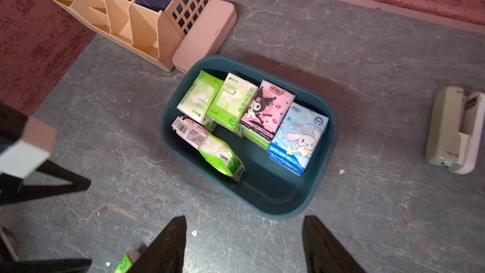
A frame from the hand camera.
Input: Let me know the length of the green packet at <228, 107>. Give it in mm. No need to be exact. Format: JSON
Output: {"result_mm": 73}
Input: How wide is the green packet at <228, 107> where the fingers would close on it? Give it in mm. No need to be exact. Format: JSON
Output: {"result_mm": 52}
Input: Distance of the green packet at <228, 107> from the lens? Give it in mm. No need to be exact. Format: JSON
Output: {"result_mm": 288}
Input: How far from the camera would you say the small beige stapler at <458, 111> is? Give it in mm. No need to be exact. Format: JSON
Output: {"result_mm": 245}
Input: need distance the green packet at <228, 107> to the dark teal storage box at <276, 193>
Give it in mm. No need to be exact. Format: JSON
Output: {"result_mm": 140}
